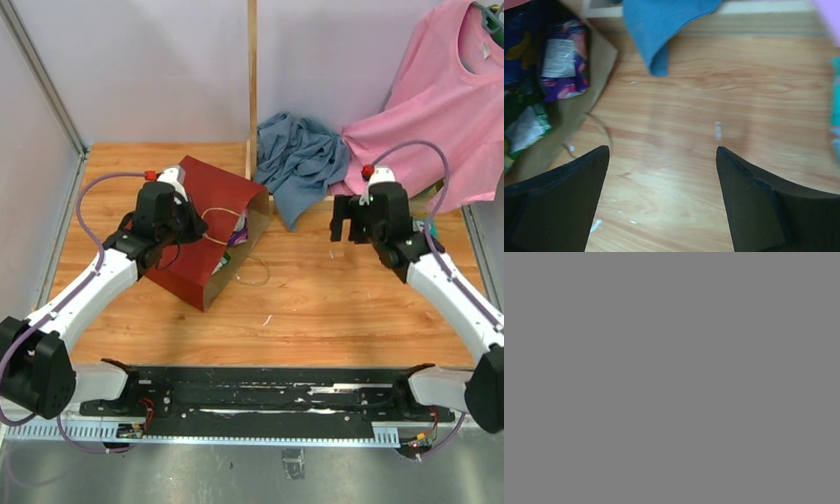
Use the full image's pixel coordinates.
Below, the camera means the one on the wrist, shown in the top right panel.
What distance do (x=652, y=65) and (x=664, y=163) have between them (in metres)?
0.146

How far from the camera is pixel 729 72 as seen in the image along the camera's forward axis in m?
0.290

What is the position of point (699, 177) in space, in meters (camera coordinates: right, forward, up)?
(0.040, 0.286, -0.074)

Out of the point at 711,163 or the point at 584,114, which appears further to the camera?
the point at 584,114

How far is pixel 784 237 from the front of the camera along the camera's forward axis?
0.064 meters

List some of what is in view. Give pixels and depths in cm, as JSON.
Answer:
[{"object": "purple packet", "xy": [562, 63], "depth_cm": 30.6}]

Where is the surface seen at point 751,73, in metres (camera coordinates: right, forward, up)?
(0.112, 0.280, 0.070)

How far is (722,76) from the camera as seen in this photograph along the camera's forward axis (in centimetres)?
29.2

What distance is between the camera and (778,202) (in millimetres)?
64

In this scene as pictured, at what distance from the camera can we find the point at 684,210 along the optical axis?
11.28 inches

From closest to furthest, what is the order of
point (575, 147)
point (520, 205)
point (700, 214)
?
point (520, 205) < point (700, 214) < point (575, 147)

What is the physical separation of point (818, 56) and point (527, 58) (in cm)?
43.1

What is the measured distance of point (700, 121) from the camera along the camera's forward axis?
11.59 inches

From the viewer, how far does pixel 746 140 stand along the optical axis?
273 mm

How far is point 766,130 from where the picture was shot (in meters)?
0.266

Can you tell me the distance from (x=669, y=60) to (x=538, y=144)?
28.9cm

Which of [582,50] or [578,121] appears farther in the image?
[578,121]

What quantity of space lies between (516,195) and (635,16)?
27.0 cm
